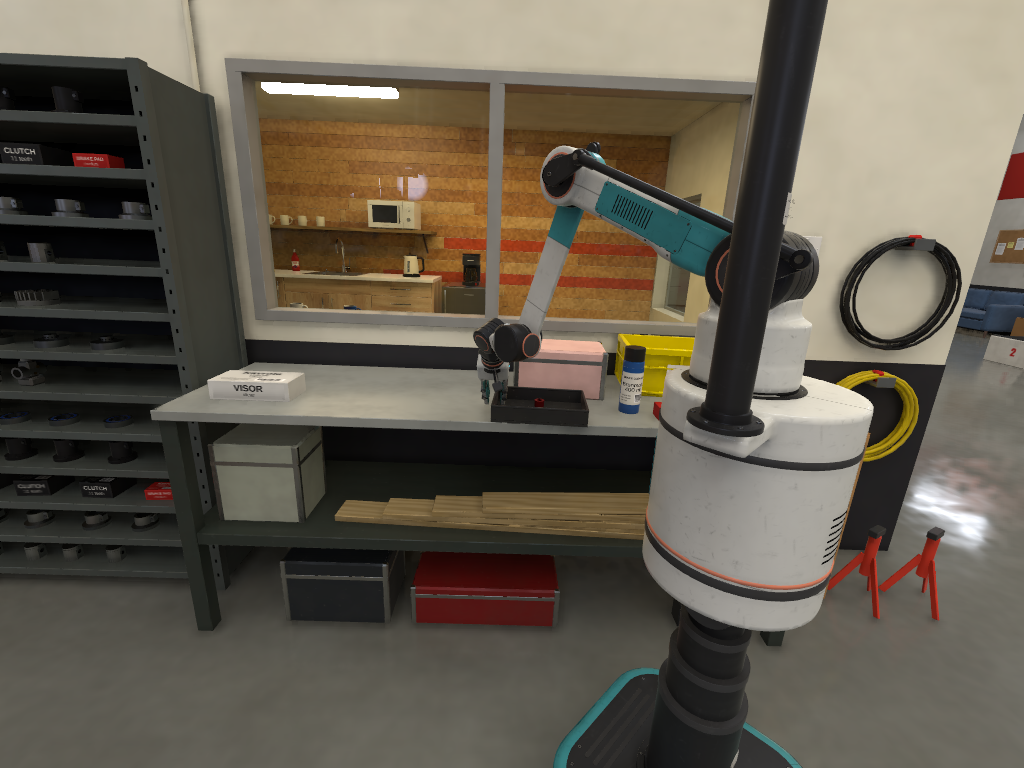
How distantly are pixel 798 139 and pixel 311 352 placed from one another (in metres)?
1.743

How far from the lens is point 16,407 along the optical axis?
173.1cm

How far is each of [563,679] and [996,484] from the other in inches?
121.57

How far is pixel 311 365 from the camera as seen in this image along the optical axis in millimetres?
1824

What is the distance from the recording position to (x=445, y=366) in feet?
6.078

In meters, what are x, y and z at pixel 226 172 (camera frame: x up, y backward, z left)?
(0.751, -1.650, 1.013)

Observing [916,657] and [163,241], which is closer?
[163,241]

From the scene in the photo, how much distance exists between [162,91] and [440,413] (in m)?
1.227

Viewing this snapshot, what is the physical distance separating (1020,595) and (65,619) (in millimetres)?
3545

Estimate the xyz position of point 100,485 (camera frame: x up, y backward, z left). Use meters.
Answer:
(-0.359, -1.643, 1.455)

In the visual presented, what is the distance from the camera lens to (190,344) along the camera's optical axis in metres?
1.479

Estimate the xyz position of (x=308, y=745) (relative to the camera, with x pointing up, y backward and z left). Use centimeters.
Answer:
(-93.7, -120.4, 52.7)

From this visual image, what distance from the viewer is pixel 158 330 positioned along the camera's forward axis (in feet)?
5.785

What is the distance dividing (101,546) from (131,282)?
103.8cm

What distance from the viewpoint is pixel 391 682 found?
4.545 feet

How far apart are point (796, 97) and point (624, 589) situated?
1.730 meters

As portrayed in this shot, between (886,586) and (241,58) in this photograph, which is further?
(886,586)

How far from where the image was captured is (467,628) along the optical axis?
1.591 meters

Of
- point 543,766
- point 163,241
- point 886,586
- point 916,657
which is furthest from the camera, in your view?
point 886,586

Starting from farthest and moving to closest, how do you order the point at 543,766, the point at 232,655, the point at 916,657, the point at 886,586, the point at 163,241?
the point at 886,586
the point at 916,657
the point at 232,655
the point at 163,241
the point at 543,766

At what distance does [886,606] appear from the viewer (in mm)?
1769

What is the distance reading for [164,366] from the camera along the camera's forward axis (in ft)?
5.917

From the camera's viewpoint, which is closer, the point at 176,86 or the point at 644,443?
the point at 176,86
